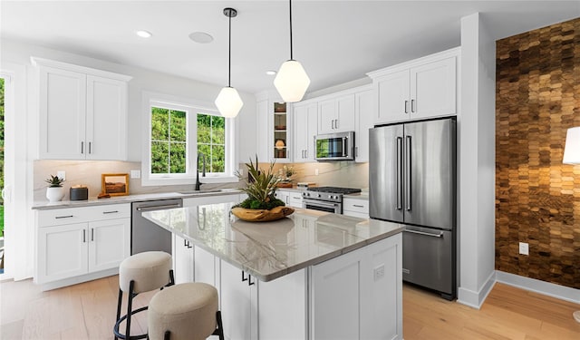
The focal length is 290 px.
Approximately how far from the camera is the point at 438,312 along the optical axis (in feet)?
8.32

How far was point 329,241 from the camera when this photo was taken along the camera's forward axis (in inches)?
60.5

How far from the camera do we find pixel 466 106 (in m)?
2.66

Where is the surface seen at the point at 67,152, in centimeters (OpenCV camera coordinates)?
(-248, -19, 321)

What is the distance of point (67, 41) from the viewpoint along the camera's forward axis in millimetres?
3109

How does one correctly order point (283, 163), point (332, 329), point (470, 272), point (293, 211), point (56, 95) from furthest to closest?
point (283, 163) → point (56, 95) → point (470, 272) → point (293, 211) → point (332, 329)

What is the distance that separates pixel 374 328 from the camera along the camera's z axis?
1755mm

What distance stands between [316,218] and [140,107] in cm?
314

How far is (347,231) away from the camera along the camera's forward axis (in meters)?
1.75

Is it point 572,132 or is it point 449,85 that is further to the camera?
point 449,85

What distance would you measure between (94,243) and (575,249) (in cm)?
483

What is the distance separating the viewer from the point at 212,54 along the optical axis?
3494mm

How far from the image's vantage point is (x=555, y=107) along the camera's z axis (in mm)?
2748

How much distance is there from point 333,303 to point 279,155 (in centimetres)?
368

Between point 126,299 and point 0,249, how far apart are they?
181 centimetres

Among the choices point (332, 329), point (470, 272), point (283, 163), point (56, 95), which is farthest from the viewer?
point (283, 163)

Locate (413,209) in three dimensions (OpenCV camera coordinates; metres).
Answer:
(1.27, 0.41, 2.96)

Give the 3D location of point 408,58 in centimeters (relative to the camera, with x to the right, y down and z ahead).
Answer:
(147, -138, 358)

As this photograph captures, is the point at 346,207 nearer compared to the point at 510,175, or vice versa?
the point at 510,175

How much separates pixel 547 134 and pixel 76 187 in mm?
5067

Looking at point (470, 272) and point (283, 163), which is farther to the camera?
point (283, 163)

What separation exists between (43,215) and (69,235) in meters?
0.31

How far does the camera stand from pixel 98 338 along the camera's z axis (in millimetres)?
2172
